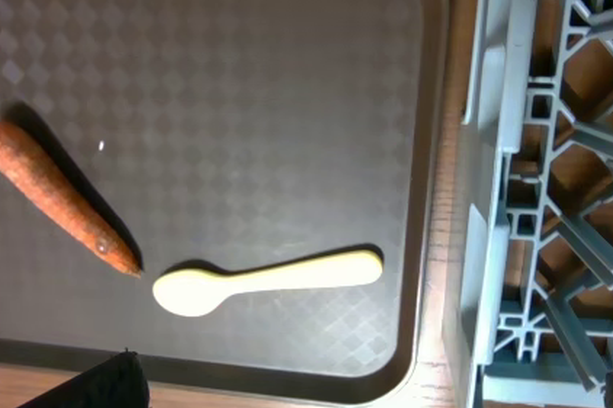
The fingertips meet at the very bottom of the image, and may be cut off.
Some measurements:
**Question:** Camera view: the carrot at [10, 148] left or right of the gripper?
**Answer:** Left, no doubt.

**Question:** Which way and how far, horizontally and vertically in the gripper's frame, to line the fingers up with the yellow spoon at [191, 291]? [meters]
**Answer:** Shift 0.122 meters left and 0.106 meters down.

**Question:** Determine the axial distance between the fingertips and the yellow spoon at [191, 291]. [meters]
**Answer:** It's 0.197 meters.

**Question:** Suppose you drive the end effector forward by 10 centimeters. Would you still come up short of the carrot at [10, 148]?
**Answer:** yes

